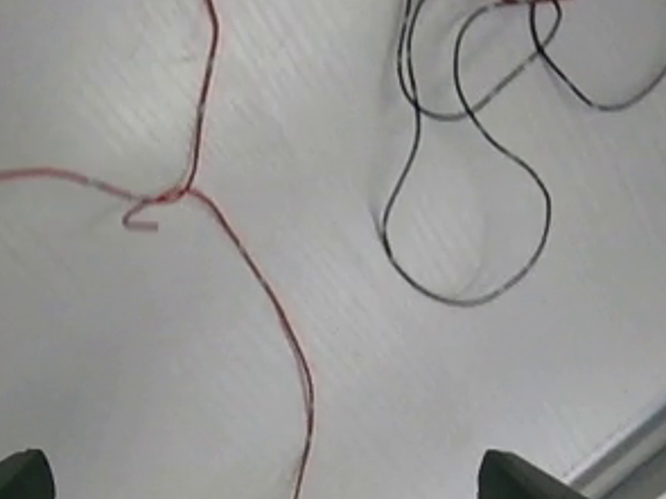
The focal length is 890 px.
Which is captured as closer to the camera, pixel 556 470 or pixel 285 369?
pixel 285 369

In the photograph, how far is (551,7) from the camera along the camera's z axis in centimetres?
33.2

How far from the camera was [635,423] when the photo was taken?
375 mm

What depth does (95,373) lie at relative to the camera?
0.302 meters

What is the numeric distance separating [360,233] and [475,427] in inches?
3.69

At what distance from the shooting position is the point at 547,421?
0.362 meters

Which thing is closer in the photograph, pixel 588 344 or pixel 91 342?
pixel 91 342

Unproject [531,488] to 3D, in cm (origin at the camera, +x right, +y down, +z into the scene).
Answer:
(2.8, 3.4, 12.4)

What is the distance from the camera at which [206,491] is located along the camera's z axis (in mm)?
321

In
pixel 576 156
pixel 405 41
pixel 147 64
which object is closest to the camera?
pixel 147 64

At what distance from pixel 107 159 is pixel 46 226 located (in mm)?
30

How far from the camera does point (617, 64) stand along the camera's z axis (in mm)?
343

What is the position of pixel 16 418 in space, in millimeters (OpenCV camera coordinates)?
(-111, 59, 296)

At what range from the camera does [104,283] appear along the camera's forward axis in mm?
299

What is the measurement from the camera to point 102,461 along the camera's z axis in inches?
12.09

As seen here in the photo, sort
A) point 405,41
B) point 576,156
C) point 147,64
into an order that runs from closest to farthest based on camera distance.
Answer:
point 147,64
point 405,41
point 576,156

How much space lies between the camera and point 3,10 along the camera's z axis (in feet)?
0.918

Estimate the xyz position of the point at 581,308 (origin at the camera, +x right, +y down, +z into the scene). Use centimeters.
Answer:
(9.6, 2.4, 35.8)

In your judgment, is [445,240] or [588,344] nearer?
[445,240]

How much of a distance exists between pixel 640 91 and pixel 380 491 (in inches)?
7.07

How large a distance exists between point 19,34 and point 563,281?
0.709 ft

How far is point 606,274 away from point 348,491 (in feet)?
0.436

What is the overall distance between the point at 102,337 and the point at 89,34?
0.326 feet
